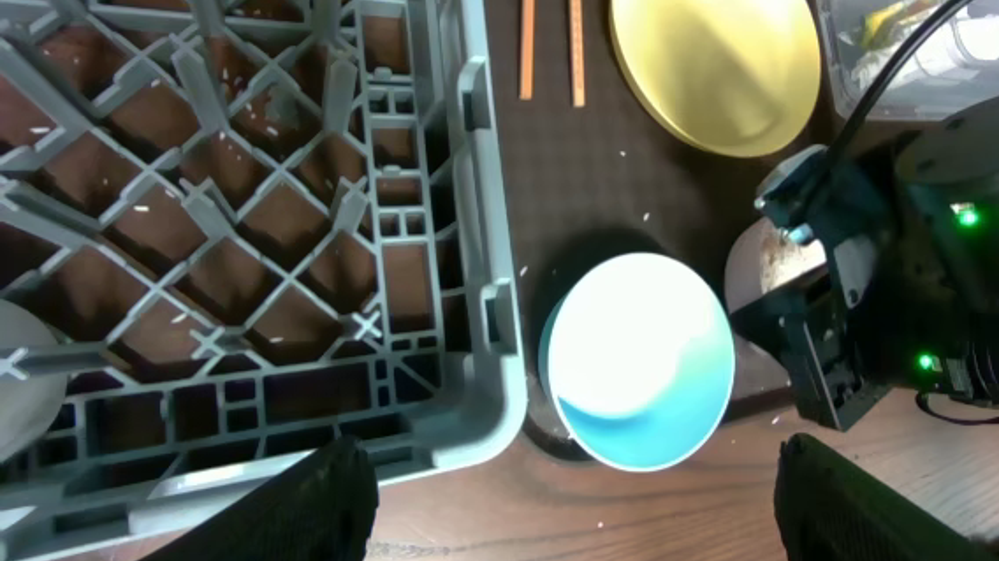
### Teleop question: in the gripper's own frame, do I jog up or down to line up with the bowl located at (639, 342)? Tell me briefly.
The gripper should go down.

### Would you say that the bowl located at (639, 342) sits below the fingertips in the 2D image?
No.

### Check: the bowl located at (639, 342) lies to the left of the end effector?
no

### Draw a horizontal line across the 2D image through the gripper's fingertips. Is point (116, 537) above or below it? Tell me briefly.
Point (116, 537) appears below the gripper's fingertips in the 2D image.

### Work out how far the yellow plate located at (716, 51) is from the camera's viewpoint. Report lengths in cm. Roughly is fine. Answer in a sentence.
The estimated depth of the yellow plate from the camera is 42 cm.

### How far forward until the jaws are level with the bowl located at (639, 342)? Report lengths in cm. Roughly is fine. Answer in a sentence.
Only counting the approach direction, the bowl located at (639, 342) is forward of the fingertip plane by 23 cm.

